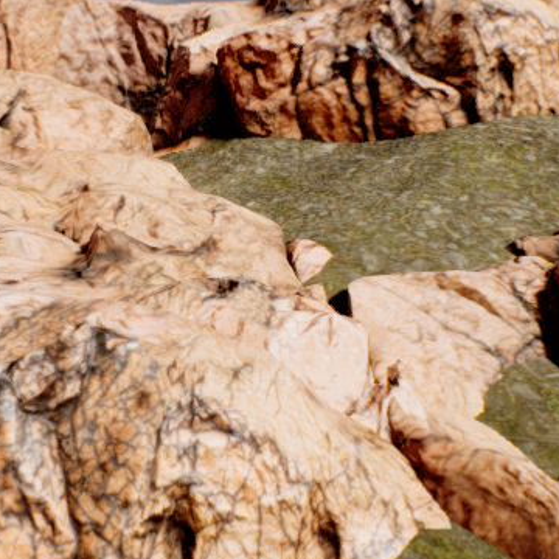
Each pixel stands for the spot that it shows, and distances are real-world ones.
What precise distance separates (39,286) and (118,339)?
8368 millimetres

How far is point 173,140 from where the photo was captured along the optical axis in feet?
191

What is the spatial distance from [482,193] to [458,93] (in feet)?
49.5

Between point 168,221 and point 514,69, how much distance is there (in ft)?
124

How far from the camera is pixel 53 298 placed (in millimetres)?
16124

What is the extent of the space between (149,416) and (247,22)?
2561 inches

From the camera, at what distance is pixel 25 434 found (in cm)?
1213

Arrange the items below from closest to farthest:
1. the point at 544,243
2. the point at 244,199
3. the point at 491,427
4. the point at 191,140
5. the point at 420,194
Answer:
1. the point at 491,427
2. the point at 544,243
3. the point at 420,194
4. the point at 244,199
5. the point at 191,140

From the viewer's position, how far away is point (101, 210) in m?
27.5

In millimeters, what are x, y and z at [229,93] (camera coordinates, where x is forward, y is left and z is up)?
(52744, 5643, 20627)

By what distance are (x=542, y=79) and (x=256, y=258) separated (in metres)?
38.4

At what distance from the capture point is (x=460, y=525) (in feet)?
53.7

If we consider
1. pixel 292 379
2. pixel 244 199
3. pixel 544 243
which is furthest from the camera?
pixel 244 199

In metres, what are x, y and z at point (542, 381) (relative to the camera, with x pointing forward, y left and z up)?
(22.61, -10.59, -3.97)

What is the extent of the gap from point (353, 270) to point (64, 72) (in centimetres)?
6577

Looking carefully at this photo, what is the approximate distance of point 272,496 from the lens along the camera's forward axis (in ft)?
44.0

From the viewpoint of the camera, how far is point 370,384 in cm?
1984

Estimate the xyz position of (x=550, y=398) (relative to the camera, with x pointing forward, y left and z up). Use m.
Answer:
(21.73, -10.42, -4.46)

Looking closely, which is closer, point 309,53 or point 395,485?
point 395,485

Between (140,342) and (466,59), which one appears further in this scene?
(466,59)

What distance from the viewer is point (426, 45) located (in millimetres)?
46522

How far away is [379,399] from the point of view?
19.5 meters

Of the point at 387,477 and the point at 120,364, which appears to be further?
the point at 387,477
